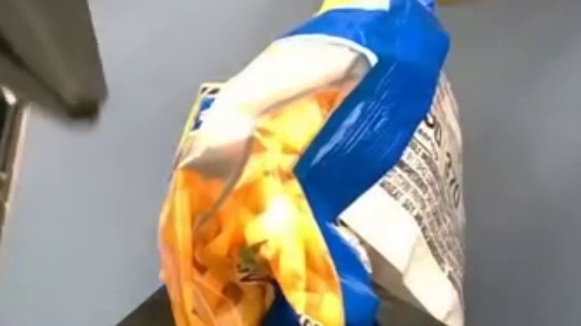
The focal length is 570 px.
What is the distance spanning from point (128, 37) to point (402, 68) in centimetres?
35.2

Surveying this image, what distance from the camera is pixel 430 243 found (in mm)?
102

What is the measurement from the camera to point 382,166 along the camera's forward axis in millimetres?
96

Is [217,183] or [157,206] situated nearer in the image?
[217,183]

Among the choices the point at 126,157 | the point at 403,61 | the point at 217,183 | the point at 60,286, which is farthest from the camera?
the point at 126,157

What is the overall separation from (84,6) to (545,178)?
0.135 metres

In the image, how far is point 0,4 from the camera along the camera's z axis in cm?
13.5

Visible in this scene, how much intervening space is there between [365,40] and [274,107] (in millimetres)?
21

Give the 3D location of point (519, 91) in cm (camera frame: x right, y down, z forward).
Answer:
(7.1, -2.2, 19.0)

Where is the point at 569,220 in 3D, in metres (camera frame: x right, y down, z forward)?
(0.071, 0.015, 0.153)

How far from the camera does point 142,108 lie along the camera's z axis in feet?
1.060

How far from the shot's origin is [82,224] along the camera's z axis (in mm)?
274

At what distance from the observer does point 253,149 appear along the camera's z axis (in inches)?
3.19

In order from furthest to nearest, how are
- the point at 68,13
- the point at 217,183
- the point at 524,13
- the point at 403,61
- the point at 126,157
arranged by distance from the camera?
the point at 126,157 → the point at 524,13 → the point at 68,13 → the point at 403,61 → the point at 217,183

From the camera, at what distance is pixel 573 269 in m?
0.144

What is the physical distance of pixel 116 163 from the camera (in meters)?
0.299

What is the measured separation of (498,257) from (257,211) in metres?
0.100

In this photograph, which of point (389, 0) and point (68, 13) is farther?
point (68, 13)

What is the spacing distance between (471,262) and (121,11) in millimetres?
387

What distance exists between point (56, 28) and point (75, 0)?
1.5cm

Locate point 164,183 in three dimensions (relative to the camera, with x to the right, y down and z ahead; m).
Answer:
(-0.059, 0.010, 0.260)

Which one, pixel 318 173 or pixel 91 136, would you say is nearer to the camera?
pixel 318 173

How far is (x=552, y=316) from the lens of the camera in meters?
0.138
